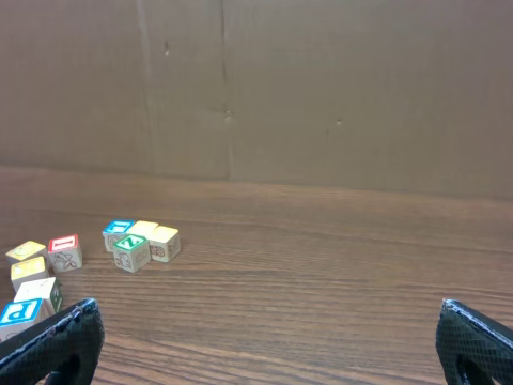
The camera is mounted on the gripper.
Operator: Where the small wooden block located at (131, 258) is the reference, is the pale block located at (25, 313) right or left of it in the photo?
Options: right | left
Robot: left
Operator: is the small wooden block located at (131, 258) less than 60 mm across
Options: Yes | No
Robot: Yes
